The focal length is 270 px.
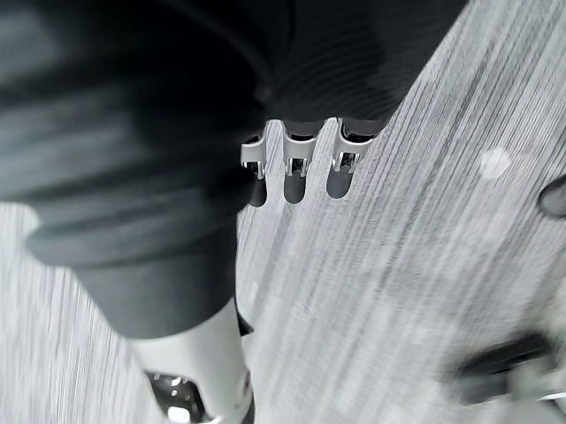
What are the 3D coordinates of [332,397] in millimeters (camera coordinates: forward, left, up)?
(645, -137, -419)

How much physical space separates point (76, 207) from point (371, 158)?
0.57 metres

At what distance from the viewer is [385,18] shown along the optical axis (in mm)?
60

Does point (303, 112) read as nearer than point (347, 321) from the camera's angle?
Yes

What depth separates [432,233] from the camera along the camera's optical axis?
0.51m

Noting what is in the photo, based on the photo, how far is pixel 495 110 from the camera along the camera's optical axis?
1.469 ft

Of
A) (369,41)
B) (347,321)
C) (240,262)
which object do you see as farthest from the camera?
(240,262)

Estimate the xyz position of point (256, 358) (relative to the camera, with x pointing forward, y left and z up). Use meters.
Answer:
(0.752, 0.056, -0.379)

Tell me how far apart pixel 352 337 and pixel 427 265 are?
0.23m

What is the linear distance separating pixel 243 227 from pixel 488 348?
576 mm

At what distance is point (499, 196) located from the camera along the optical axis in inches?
18.04

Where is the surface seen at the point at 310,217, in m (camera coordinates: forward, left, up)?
(0.627, -0.081, 0.012)

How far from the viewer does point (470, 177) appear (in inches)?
18.66

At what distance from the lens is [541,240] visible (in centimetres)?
43.8

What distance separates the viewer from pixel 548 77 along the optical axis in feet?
1.34

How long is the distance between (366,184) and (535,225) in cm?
28.1

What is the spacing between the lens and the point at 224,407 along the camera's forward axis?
0.07m

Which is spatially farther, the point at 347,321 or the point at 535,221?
the point at 347,321

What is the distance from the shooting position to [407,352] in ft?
1.82

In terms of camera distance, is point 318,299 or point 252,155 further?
point 318,299

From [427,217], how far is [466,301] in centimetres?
16.9

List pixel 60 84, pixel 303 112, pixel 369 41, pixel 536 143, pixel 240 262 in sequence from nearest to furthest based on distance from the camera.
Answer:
pixel 60 84 < pixel 369 41 < pixel 303 112 < pixel 536 143 < pixel 240 262

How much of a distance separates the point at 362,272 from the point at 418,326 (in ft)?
0.48
